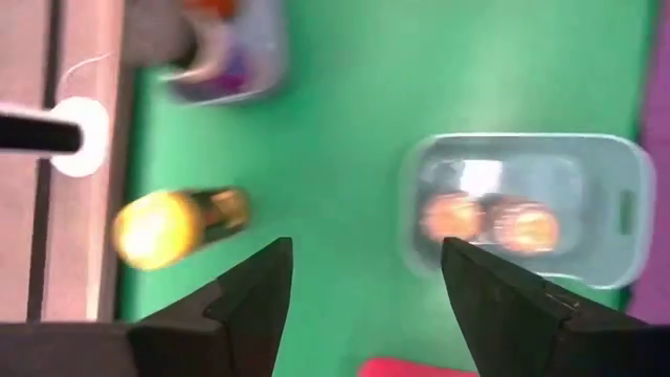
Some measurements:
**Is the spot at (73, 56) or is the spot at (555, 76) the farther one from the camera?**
The spot at (73, 56)

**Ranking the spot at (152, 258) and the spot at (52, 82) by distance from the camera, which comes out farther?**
The spot at (52, 82)

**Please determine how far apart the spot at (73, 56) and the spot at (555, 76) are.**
65.0 inches

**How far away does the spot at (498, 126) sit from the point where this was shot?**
11.1 inches

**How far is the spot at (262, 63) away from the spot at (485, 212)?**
9.4 inches

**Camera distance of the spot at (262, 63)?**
12.2 inches

